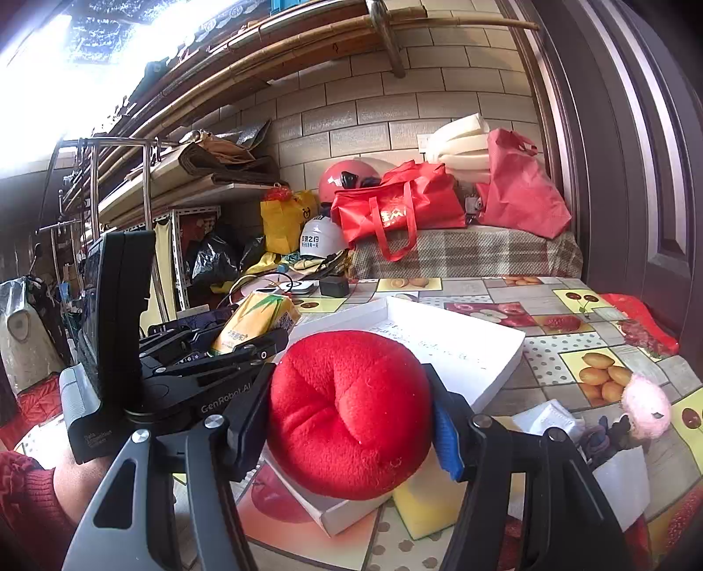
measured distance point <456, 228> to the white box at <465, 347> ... 539 mm
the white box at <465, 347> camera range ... 342 mm
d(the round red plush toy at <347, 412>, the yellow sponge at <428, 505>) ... 101 mm
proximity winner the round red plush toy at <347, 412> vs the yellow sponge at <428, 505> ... the round red plush toy
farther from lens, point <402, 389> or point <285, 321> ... point <285, 321>
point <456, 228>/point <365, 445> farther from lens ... point <456, 228>
